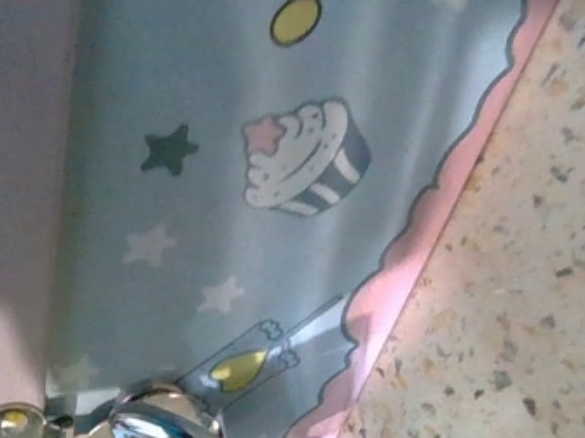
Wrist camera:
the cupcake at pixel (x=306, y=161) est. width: 1.6 cm
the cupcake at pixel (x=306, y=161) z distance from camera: 8.6 cm
